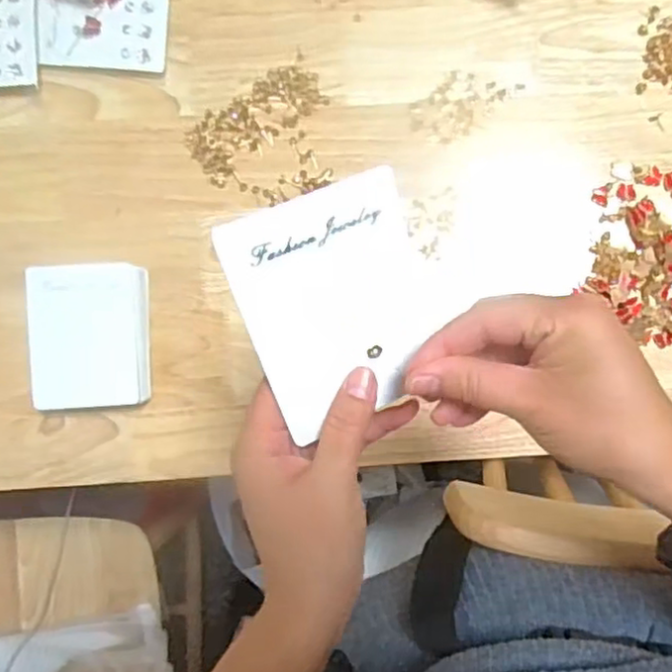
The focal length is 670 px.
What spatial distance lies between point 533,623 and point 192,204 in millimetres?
410

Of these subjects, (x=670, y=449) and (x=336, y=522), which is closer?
(x=670, y=449)

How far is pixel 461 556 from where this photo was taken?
1.374 ft

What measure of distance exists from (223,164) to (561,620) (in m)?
0.429

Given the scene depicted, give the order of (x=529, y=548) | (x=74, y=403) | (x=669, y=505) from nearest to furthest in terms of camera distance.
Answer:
(x=669, y=505), (x=529, y=548), (x=74, y=403)

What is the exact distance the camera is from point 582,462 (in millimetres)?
267

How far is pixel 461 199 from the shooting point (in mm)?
557

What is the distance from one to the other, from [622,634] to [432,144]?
0.395 meters

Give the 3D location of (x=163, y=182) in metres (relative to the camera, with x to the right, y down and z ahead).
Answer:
(-0.135, -0.123, 0.578)

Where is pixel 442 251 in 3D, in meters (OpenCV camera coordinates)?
(0.093, -0.068, 0.556)

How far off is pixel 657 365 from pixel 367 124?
313mm

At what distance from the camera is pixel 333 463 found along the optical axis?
291mm

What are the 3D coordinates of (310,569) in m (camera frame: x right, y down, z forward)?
(-0.009, 0.102, 0.289)

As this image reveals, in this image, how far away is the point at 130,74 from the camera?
0.591 m

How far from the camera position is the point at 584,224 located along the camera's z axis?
1.791 feet

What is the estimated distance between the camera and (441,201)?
557mm

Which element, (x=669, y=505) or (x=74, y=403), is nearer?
(x=669, y=505)

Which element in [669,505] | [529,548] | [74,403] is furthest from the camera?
[74,403]

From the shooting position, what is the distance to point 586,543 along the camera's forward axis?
41.0 centimetres

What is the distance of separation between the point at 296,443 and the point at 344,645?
0.590 feet

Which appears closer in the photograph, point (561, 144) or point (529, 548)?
point (529, 548)

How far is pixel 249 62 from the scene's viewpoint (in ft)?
1.906

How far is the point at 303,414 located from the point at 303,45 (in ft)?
1.261
